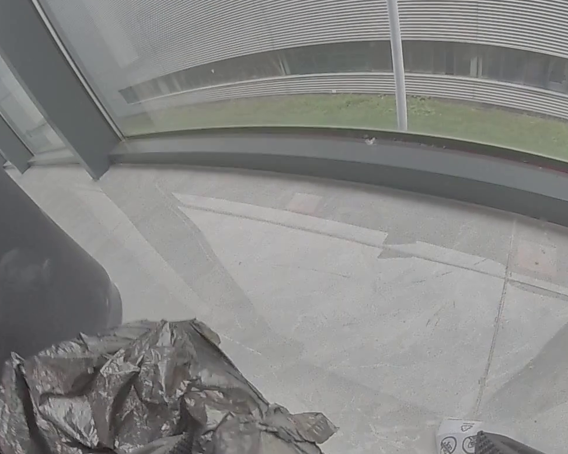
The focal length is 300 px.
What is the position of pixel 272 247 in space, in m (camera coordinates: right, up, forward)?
(-0.018, -0.031, 0.480)

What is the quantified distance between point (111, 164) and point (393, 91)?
0.935m

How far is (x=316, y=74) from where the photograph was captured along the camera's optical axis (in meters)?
0.510

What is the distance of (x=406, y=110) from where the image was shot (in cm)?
46.7

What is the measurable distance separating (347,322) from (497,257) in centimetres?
21.9

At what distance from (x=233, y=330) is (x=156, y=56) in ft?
2.086

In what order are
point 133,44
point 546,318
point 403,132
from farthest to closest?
1. point 133,44
2. point 403,132
3. point 546,318

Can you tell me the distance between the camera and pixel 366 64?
0.447 metres

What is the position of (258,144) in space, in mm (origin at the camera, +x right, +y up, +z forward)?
(-53, 171, 639)

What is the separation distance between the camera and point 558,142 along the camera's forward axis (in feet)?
1.117

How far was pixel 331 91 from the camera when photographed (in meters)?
0.519

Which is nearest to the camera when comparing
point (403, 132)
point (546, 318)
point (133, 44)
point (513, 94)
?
point (546, 318)

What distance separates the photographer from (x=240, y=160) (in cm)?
65.8

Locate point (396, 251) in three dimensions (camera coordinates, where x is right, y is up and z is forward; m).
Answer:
(0.153, -0.031, 0.400)

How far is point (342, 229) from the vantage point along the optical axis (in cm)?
46.0

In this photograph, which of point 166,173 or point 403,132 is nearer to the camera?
point 403,132

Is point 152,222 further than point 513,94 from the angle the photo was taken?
Yes

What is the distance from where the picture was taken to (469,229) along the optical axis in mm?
386

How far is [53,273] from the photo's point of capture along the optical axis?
0.354 metres

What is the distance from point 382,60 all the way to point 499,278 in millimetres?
356

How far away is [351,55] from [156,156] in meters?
0.593

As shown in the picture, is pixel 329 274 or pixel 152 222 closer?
pixel 329 274

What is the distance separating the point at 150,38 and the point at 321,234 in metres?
0.586
